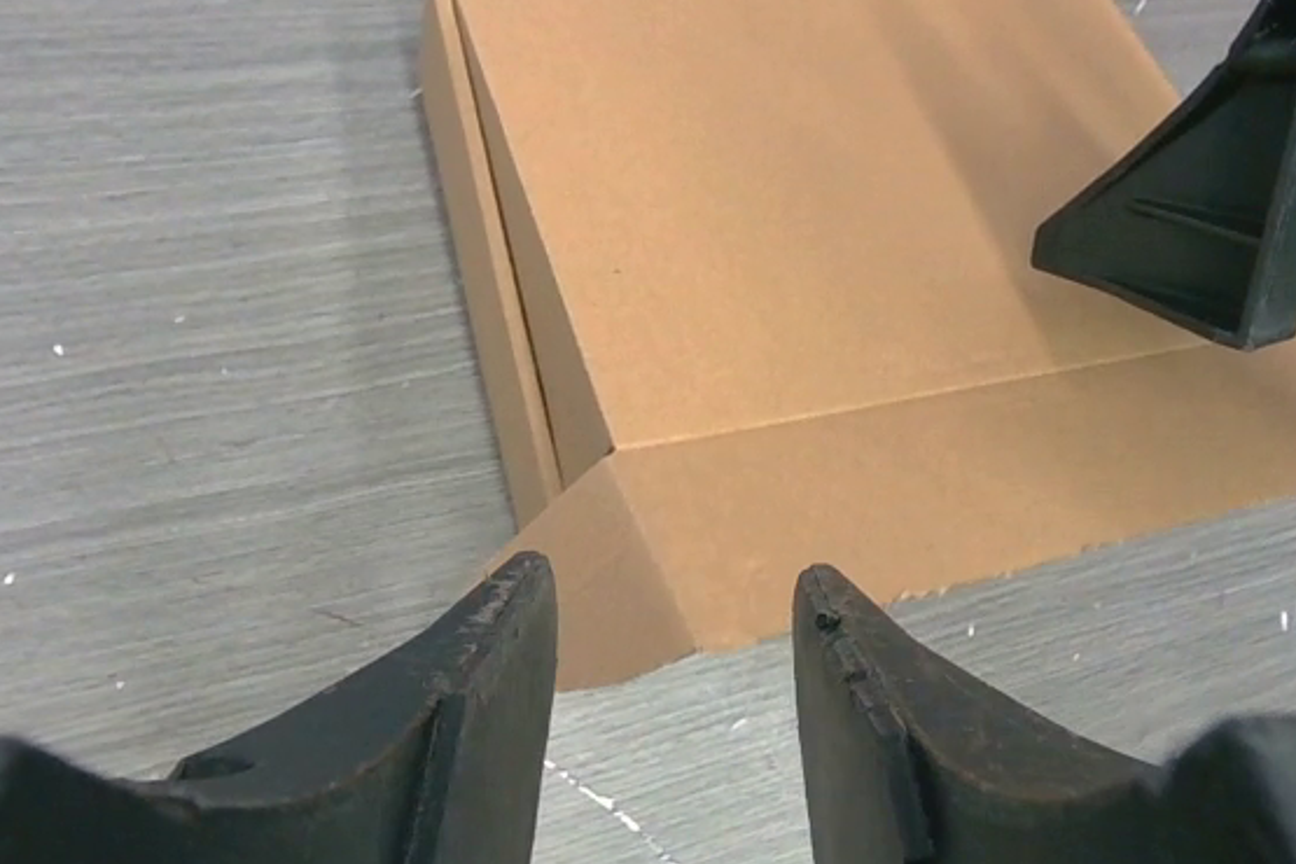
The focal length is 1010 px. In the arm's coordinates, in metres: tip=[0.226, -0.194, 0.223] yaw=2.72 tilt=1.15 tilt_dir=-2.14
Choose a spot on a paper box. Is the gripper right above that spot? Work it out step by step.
Paper box: pixel (764, 138)
Going straight down, the gripper lands at: (484, 656)
Error right in the picture ≈ 0.065 m
Error up in the picture ≈ 0.152 m
Picture right, in the arm's axes = (cos(yaw), sin(yaw)) = (cos(2.72), sin(2.72)) = (-0.912, 0.409)
Picture up, in the arm's axes = (-sin(yaw), cos(yaw)) = (-0.409, -0.912)
Move = error right × picture right + error up × picture up = 0.065 × (-0.912, 0.409) + 0.152 × (-0.409, -0.912) = (-0.121, -0.112) m
Target = tip + move = (0.226, -0.194) + (-0.121, -0.112) = (0.105, -0.306) m
Length of the move = √((-0.121)² + (-0.112)²) = 0.165 m
Lined up (within 0.02 m)? 0.165 ≥ 0.02, so no
